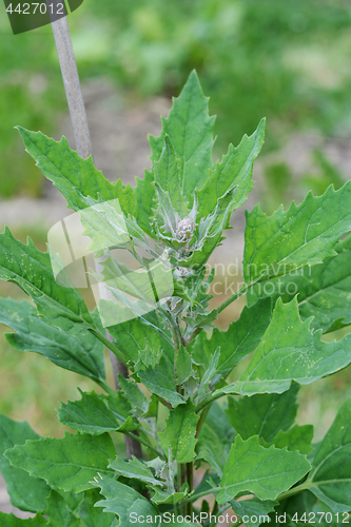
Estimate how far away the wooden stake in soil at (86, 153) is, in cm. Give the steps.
Opposite edges: (60, 16), (137, 456)
Physical span ≈ 27.7 cm
Span in pixels = √((137 - 60)² + (456 - 16)²) = 447 px
Focal length ≈ 1510 px
Depth = focal length · physical span / span in pixels = 1510 · 27.7 / 447 = 93.6 cm
